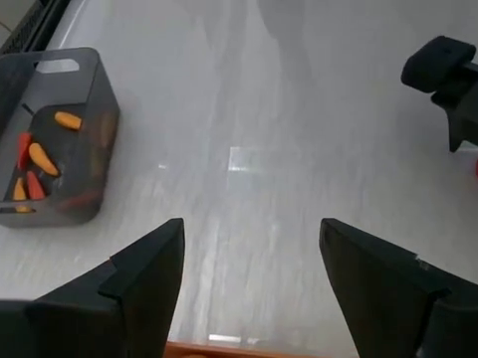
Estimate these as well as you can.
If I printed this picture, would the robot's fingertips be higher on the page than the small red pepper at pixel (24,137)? no
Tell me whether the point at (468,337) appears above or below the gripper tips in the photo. below
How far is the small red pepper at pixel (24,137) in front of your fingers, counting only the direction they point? 0.298 metres
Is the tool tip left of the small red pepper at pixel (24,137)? no
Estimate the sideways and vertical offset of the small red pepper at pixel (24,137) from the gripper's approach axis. left: 0.262 metres, down: 0.029 metres
